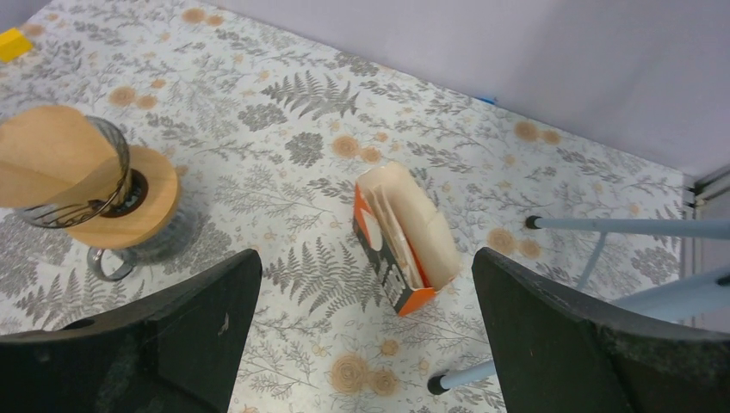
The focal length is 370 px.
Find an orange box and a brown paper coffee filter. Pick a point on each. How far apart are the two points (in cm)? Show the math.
Orange box: at (399, 223), depth ~ 39.7 cm
Brown paper coffee filter: at (54, 146), depth ~ 33.9 cm
Difference in the image plane ~ 33.0 cm
Depth difference = 39.7 - 33.9 = 5.8 cm
Total distance = sqrt(difference in the image plane**2 + depth difference**2) = sqrt(33.0**2 + 5.8**2) = 33.5 cm
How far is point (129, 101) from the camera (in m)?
0.573
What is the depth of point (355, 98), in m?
0.604
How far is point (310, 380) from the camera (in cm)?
42.5
